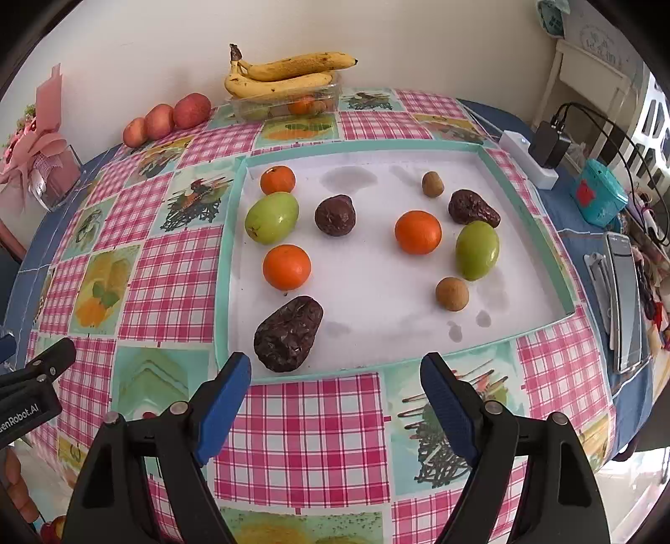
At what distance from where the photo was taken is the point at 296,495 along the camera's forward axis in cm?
13.1

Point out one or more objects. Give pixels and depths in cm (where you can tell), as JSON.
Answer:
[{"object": "phone", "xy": [624, 293]}, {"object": "clear plastic box", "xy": [289, 104]}, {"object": "shallow teal-rimmed white tray", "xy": [418, 147], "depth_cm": 25.9}]

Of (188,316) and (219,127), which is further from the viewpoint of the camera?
(219,127)

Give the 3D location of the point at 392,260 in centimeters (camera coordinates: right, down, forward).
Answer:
(4.9, -2.3, 21.2)

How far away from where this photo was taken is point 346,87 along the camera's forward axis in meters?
0.413

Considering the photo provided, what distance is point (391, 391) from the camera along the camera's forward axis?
166mm

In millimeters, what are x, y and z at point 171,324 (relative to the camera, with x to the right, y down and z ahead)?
(-144, 33, 195)

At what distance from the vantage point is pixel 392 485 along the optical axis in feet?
0.436

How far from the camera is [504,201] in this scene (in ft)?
0.772

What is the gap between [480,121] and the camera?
35.7 cm

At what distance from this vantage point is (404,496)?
0.417ft

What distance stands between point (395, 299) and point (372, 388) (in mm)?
71

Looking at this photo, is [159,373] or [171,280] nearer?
[159,373]

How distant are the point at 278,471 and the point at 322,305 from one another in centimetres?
12.9

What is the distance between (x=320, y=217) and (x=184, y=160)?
27.1 centimetres

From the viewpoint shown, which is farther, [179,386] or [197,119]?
[197,119]

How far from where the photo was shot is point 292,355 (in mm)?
152

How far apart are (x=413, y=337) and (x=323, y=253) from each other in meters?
0.101
